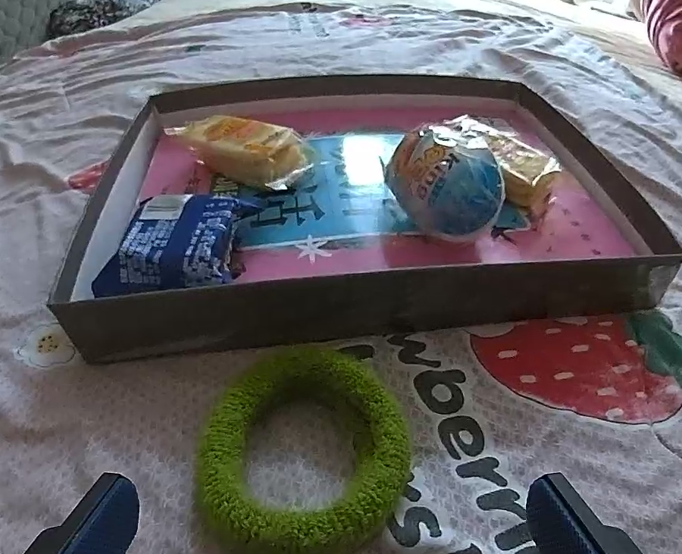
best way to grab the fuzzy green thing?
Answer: pinch one side of the ring
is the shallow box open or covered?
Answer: open
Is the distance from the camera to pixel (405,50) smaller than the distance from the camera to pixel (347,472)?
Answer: No
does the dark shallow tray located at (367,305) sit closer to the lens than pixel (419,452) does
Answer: No
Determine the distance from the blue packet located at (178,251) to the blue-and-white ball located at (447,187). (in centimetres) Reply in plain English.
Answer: Straight-line distance, the blue packet located at (178,251) to the blue-and-white ball located at (447,187): 12.0 cm.
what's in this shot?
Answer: A shallow open box holding a few wrapped items and a round blue-and-white package sits on strawberry-print fabric, with a fuzzy green ring in front of it and two dark gripper tips at the bottom.
